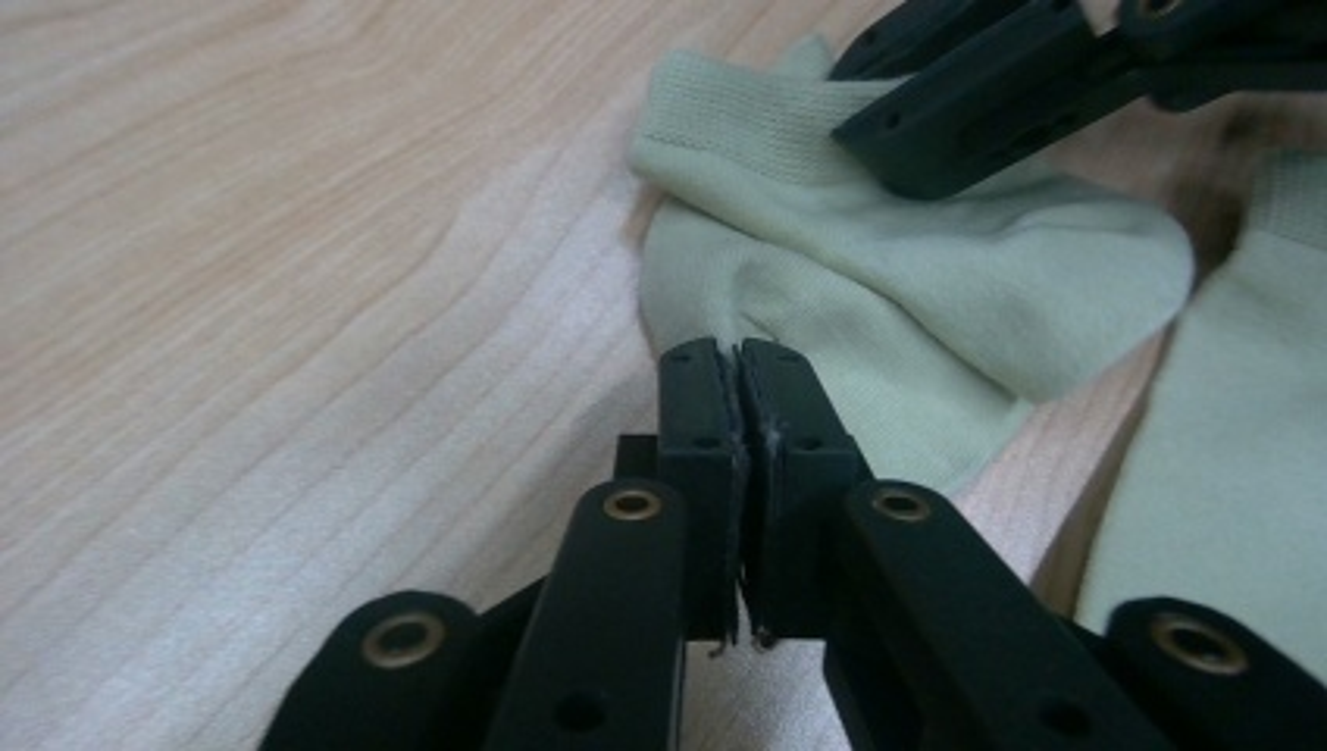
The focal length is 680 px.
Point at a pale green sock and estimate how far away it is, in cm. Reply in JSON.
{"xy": [959, 305], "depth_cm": 9.8}
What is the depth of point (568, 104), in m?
0.140
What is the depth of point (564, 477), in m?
0.109
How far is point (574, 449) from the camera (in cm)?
11.1
